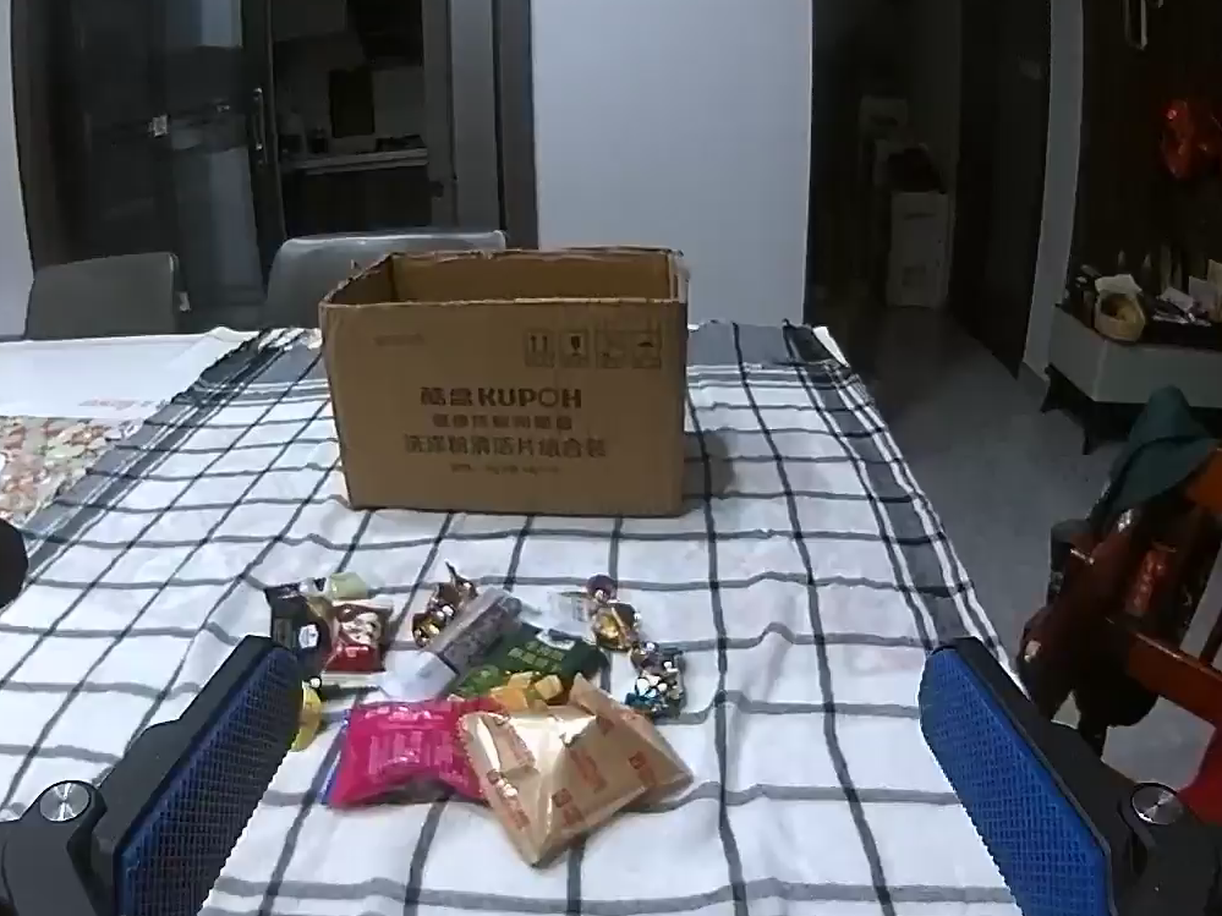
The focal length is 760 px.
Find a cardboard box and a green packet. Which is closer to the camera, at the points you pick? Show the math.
Cardboard box: at (488, 383), depth ≈ 46.2 cm
Green packet: at (542, 653), depth ≈ 36.3 cm
Depths: 36.3 < 46.2
Closer: green packet
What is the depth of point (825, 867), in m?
0.25
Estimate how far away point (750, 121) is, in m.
1.49
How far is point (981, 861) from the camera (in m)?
0.24
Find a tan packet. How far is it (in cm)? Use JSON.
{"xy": [555, 769], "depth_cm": 27.1}
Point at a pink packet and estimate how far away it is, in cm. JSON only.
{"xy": [393, 741], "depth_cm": 29.0}
